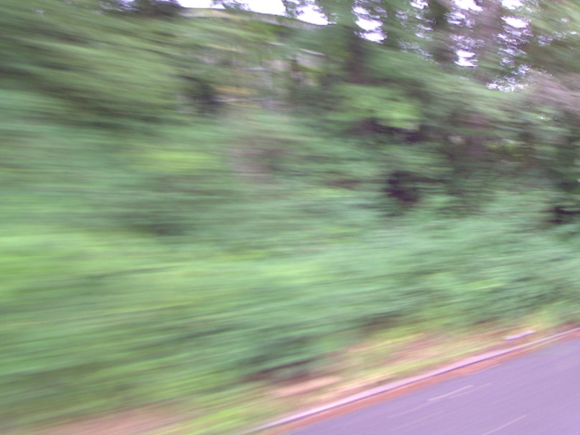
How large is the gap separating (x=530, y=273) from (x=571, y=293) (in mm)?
580

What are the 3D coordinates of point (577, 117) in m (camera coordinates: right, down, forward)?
(4.15, -1.39, 7.49)

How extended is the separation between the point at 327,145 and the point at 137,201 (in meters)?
4.30

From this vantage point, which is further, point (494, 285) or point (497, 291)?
point (497, 291)

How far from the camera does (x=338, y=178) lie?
789cm

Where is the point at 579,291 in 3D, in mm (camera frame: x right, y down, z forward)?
(3399, 831, 6116)

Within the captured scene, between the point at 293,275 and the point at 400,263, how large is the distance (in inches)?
53.8

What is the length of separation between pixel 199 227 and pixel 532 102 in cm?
536

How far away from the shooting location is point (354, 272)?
4.78m

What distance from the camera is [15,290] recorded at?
3.50m

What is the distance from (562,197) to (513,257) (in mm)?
3615

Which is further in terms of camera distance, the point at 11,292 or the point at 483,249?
the point at 483,249

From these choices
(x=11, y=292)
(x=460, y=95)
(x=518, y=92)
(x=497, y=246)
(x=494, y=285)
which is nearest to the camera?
(x=11, y=292)

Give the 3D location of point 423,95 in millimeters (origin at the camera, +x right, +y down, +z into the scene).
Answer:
(2429, -2147, 9685)

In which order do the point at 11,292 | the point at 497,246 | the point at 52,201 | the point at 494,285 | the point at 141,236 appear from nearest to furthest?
the point at 11,292 → the point at 52,201 → the point at 141,236 → the point at 494,285 → the point at 497,246

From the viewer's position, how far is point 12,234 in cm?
361

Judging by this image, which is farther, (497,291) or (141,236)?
(497,291)

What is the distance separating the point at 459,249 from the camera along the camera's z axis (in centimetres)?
570

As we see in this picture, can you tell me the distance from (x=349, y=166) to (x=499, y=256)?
254cm

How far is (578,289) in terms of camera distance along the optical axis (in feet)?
19.3

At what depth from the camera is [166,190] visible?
5081mm

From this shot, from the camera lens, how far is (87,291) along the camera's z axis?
431 centimetres

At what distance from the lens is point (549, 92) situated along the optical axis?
633cm
